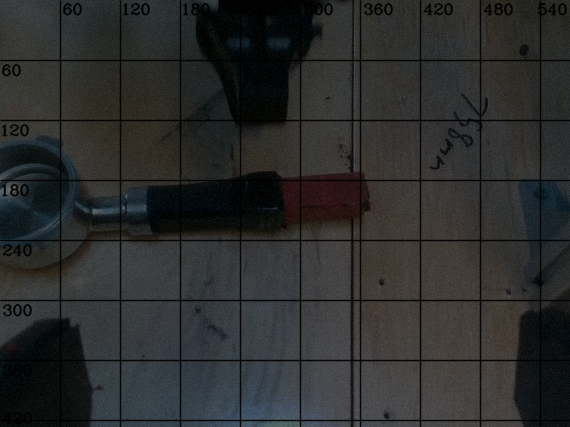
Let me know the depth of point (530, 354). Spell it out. one hundred fourteen millimetres
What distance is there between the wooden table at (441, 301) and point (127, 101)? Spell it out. two hundred twenty-one millimetres
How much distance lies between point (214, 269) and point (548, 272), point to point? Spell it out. one hundred seventy-four millimetres
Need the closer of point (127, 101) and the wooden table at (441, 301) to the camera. the wooden table at (441, 301)
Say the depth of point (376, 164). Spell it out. three hundred sixty-nine millimetres
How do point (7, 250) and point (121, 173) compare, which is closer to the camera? point (7, 250)
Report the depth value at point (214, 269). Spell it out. three hundred twenty-nine millimetres
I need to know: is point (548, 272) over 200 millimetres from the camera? yes
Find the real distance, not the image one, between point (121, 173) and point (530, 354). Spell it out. two hundred eighty-three millimetres
